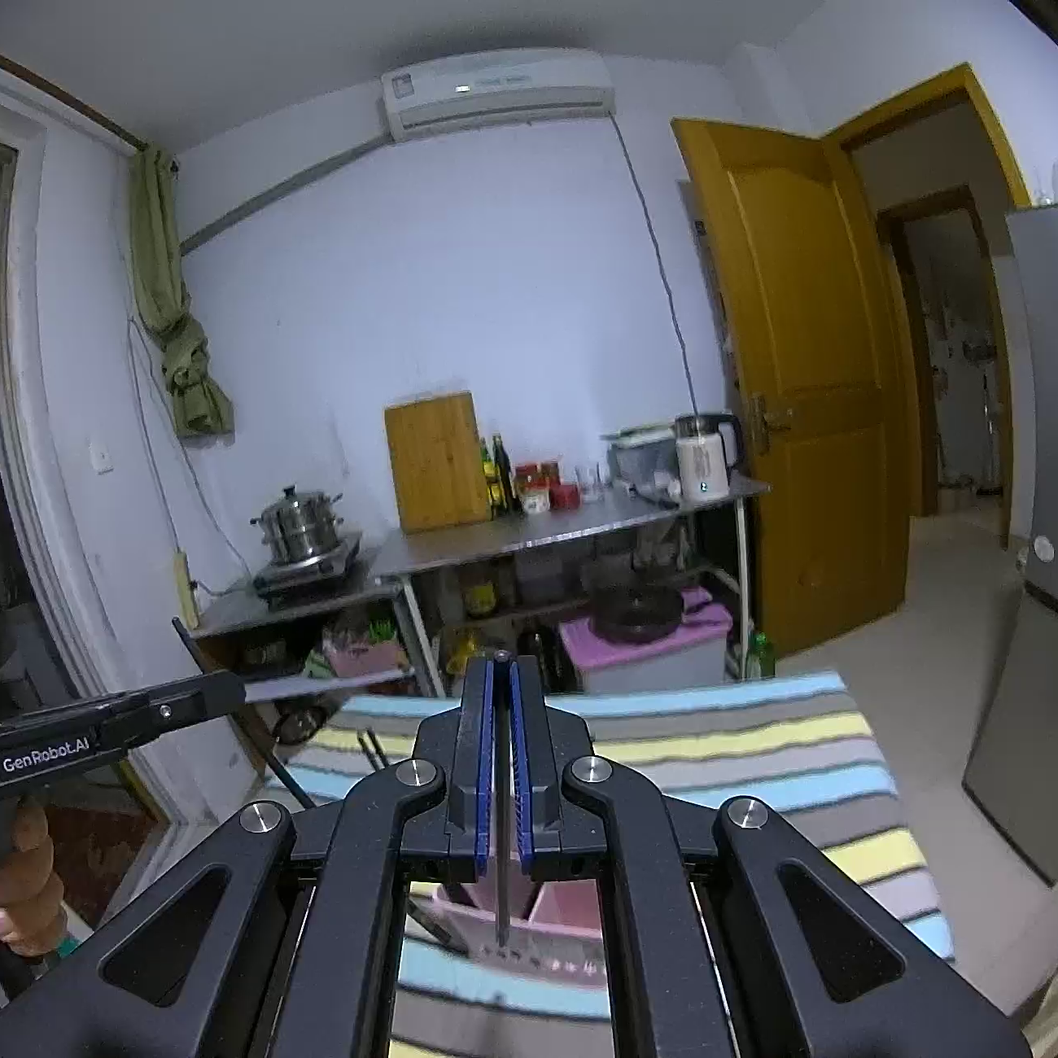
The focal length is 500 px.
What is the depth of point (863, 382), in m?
1.363
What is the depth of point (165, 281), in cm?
122.3
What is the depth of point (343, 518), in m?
1.755
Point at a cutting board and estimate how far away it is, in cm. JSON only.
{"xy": [433, 439], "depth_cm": 165.8}
